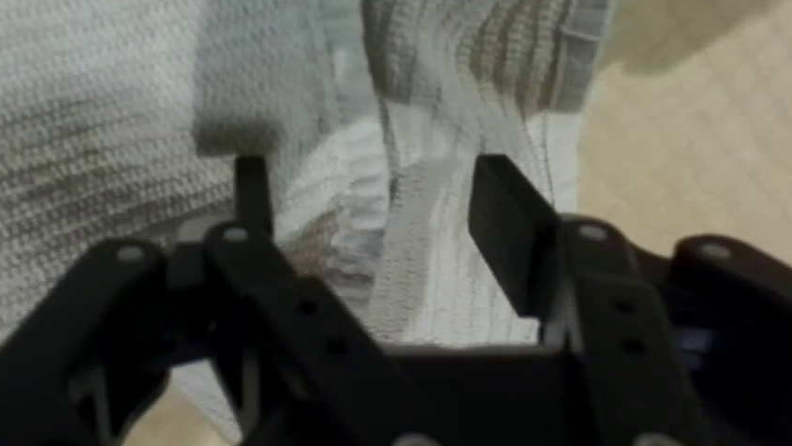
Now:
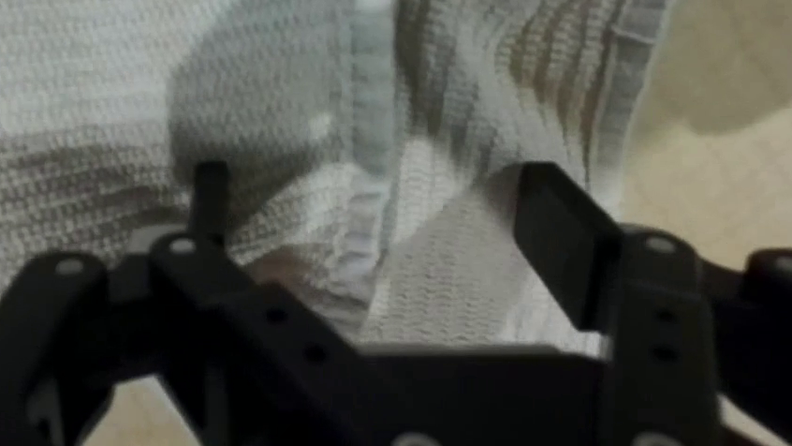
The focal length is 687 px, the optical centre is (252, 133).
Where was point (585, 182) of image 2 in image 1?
[543, 163]
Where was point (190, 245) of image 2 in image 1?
on the gripper
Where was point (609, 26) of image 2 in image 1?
[558, 26]
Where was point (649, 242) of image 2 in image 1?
on the gripper
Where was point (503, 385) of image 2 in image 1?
on the gripper
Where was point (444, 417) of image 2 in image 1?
on the gripper
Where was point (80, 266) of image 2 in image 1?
on the gripper
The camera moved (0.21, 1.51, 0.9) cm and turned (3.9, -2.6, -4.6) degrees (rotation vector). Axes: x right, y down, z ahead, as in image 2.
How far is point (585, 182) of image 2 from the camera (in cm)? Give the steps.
Same point in image 1: (543, 163)
Lens distortion: small
Without the rotation = (543, 163) rotated by (-3.9, 2.6, 4.6) degrees = (577, 236)
Parallax in y = 236 − 182 = 54 px
Pixels from centre = 236 − 133 = 103 px
Depth = (focal length × move down − pixels from centre × move ahead) / parallax = (687 × 1.51 − 103 × 0.9) / 54 = (1037.37 − 92.7) / 54 = 944.67 / 54 = 17.5 cm
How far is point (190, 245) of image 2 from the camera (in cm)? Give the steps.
Same point in image 1: it moves with the camera, so can't triangulate
Depth ≈ 11.9 cm
